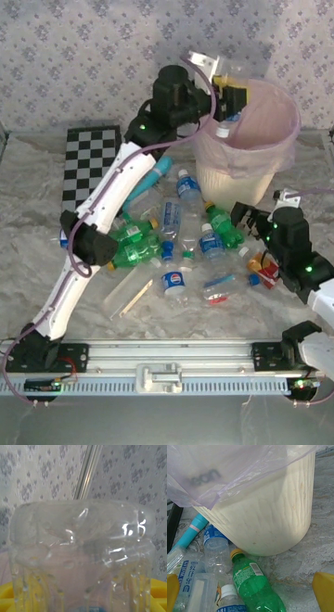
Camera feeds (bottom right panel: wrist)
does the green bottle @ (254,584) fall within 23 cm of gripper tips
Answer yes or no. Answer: Yes
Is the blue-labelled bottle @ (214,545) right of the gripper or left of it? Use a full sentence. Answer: To reach the blue-labelled bottle @ (214,545), the hand has to go left.
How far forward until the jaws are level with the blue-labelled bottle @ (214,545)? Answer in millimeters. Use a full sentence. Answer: The forward distance from the fingertips along the tool axis to the blue-labelled bottle @ (214,545) is 203 mm.
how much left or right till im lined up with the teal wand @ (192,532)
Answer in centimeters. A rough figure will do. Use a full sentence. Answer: To be in line with the teal wand @ (192,532), the fingertips should slide 17 cm to the left.
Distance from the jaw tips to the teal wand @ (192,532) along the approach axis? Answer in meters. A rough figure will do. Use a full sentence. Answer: The approach-axis offset between the TCP and the teal wand @ (192,532) is 0.32 m.
